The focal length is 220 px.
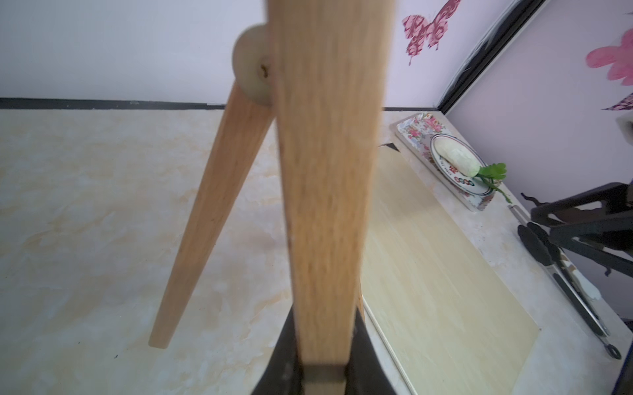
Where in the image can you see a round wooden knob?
(250, 65)

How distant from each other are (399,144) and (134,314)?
60.4 centimetres

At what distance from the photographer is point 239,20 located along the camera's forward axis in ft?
1.29

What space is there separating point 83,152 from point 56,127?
0.198 feet

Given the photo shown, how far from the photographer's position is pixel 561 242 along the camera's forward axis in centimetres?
20.8

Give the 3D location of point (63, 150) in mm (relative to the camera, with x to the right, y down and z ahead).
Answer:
(-362, -53, 313)

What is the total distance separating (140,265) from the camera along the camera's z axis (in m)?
0.27

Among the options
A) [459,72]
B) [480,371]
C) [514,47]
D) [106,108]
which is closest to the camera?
[480,371]

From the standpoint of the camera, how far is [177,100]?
44.5cm

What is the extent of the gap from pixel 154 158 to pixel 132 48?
6.85 inches

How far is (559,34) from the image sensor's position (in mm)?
584

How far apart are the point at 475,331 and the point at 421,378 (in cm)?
13.5

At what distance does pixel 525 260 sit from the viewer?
1.650 feet

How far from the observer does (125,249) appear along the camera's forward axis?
0.898ft

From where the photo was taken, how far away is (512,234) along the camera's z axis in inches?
21.29

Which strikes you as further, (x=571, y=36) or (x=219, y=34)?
(x=571, y=36)

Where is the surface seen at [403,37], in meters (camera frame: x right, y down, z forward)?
(0.219, -0.370, 0.569)

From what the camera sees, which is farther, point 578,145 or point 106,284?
point 578,145
